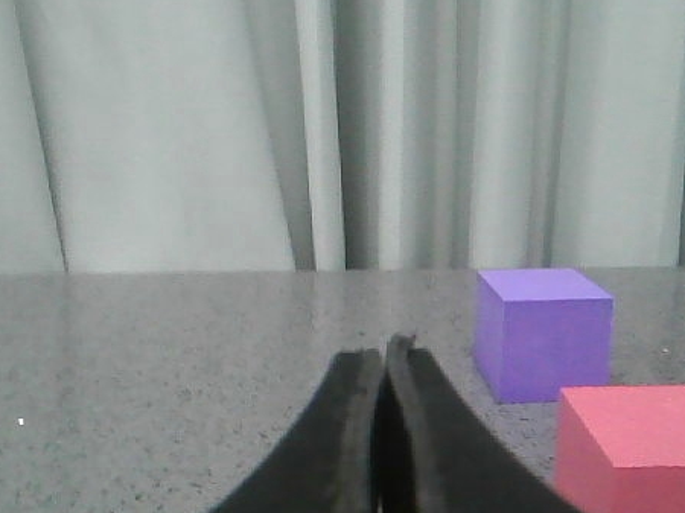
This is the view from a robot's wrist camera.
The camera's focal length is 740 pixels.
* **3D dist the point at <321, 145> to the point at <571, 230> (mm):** 249
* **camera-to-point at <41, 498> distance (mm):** 332
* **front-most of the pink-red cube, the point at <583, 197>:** pink-red cube
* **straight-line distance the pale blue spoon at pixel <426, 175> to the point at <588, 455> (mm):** pale blue spoon not found
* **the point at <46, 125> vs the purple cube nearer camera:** purple cube
